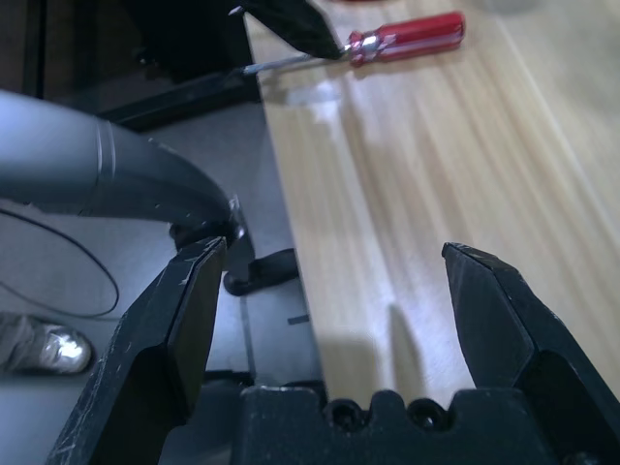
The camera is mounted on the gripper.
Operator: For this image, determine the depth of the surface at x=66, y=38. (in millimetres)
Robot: 1252 millimetres
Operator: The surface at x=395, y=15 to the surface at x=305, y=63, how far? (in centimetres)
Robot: 8.6 centimetres
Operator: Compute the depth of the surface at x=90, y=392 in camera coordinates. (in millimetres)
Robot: 70 millimetres
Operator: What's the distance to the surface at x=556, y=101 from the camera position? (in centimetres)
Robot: 26.3 centimetres
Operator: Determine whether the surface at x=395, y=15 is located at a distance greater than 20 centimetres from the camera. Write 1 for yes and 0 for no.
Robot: 1
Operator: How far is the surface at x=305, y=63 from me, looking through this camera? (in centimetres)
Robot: 30.7 centimetres
